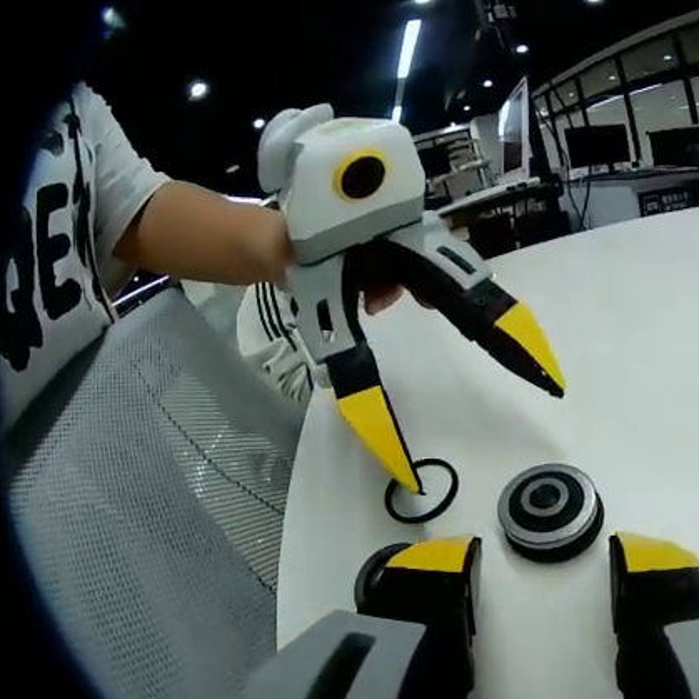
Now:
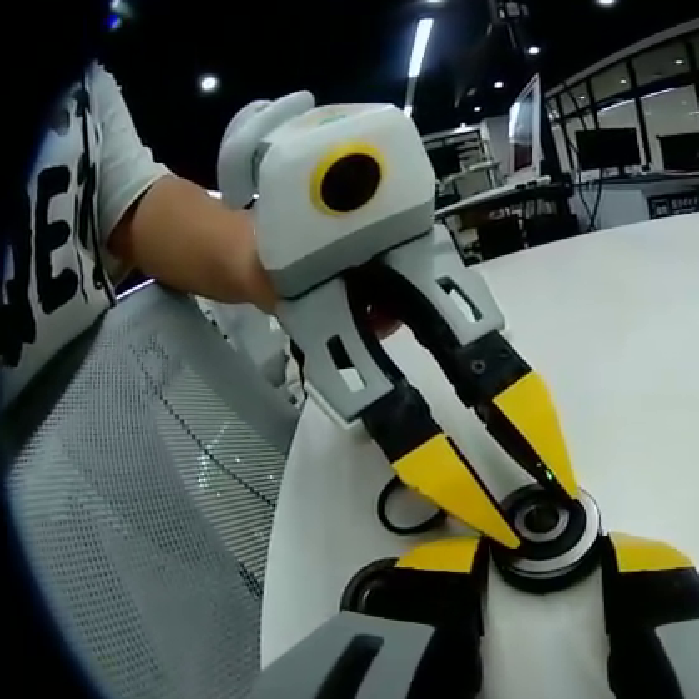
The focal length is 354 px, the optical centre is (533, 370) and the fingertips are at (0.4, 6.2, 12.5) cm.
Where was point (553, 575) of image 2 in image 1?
[554, 546]
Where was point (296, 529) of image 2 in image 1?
[307, 522]
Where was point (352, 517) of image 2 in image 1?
[361, 507]
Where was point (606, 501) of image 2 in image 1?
[609, 498]
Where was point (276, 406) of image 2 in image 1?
[280, 403]
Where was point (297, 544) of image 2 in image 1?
[309, 536]
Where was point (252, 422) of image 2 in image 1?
[252, 424]
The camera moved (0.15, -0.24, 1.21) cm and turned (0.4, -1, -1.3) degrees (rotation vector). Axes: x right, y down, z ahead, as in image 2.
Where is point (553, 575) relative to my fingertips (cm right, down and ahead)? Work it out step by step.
Match in image 1: (554, 546)
Lens distortion: too large to triangulate
Estimated depth ≈ 10.5 cm
Right of the camera ≈ 0.7 cm
Down from the camera ≈ 6.9 cm
Offset = (right, down, depth) - fingertips = (0.7, 6.9, 10.5) - (0.4, 6.2, 12.5) = (0.3, 0.7, -2.0) cm
Would the fingertips close on that exact spot? yes
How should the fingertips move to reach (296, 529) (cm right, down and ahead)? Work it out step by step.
Match in image 1: (307, 522)
Lens distortion: too large to triangulate
Estimated depth ≈ 15.2 cm
Right of the camera ≈ -13.5 cm
Down from the camera ≈ 9.0 cm
Offset = (right, down, depth) - fingertips = (-13.5, 9.0, 15.2) - (0.4, 6.2, 12.5) = (-13.9, 2.8, 2.7) cm
Would the fingertips close on that exact spot? no
